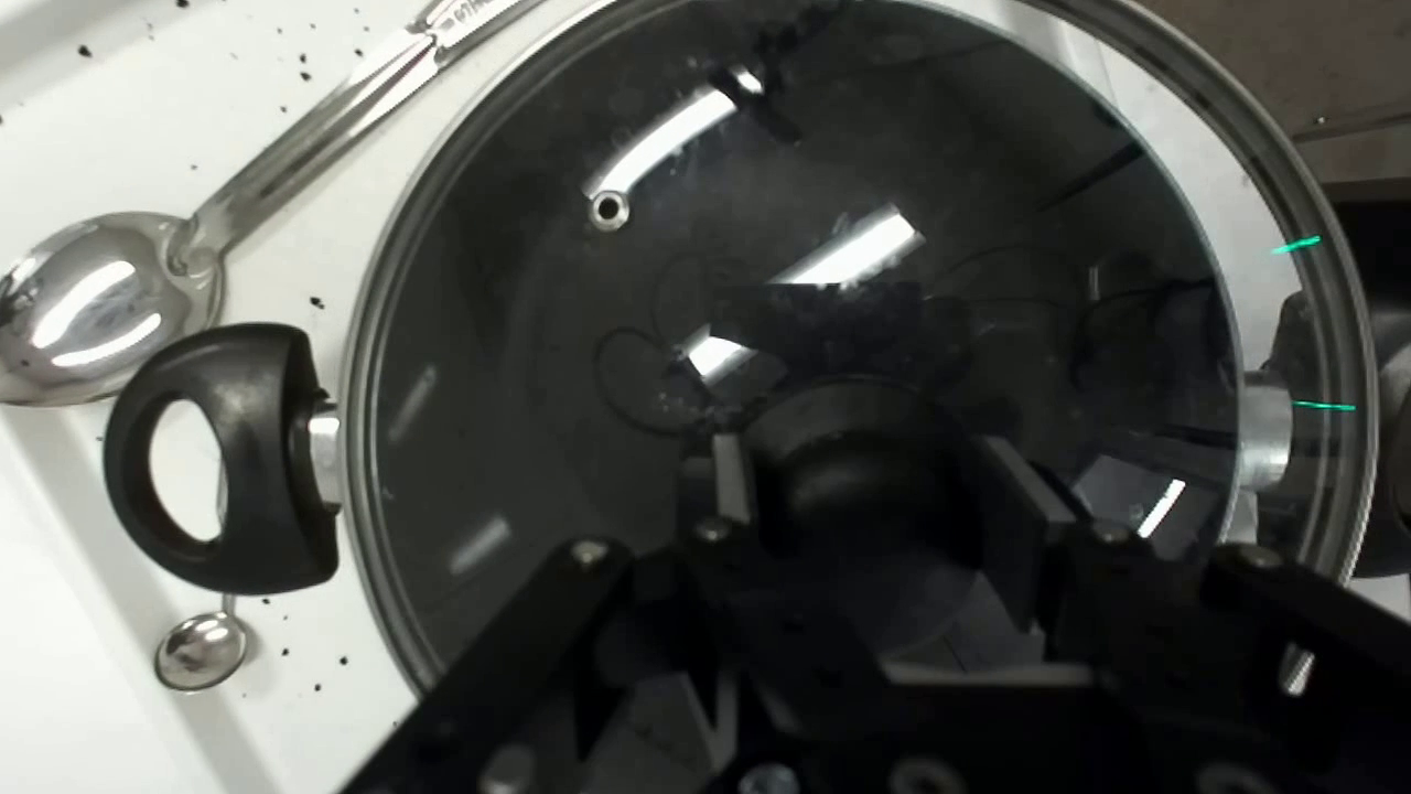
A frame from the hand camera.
Seen from the camera, in which direction would pushing the pot handle @ <270, 452> sideways never bring it nearer to the lid @ <496, 332>: right or left? Left.
Moving the center of a region of interest from the dark knob @ <870, 484> over to the pot handle @ <270, 452>, is the horizontal move to the left or right? Left.
Would a coin placed midway between the dark knob @ <870, 484> and the lid @ <496, 332> be on the left of the lid @ <496, 332> in the photo? No.
Would the dark knob @ <870, 484> need a longer hook than the pot handle @ <270, 452> to pull it in to the camera? No.
